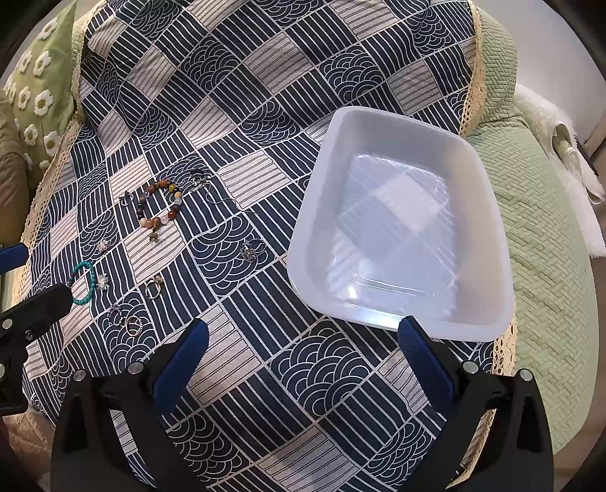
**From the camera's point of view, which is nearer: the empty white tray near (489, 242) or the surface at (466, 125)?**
the empty white tray near (489, 242)

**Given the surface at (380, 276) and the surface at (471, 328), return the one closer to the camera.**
the surface at (471, 328)

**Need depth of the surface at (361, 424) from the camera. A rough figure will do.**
about 17 cm

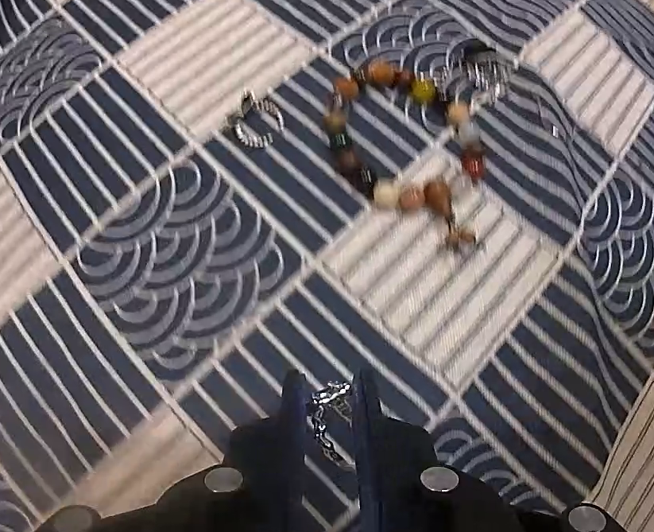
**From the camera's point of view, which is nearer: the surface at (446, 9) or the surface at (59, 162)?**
the surface at (59, 162)

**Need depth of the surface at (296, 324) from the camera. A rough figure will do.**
about 18 cm

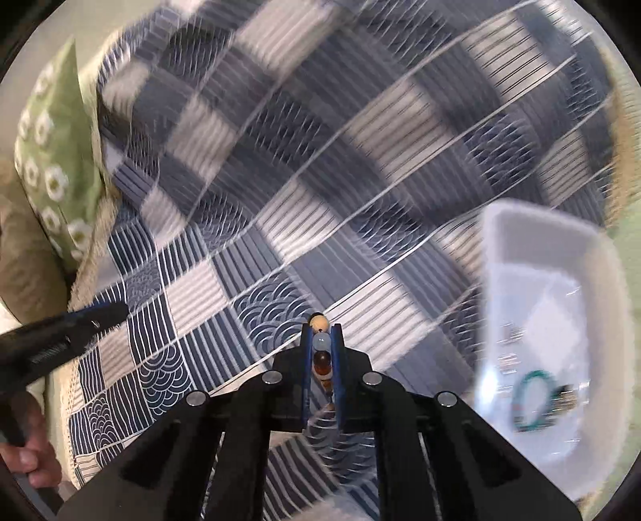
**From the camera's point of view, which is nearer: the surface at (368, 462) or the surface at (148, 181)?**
the surface at (368, 462)

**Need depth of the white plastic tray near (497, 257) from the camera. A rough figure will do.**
about 23 cm

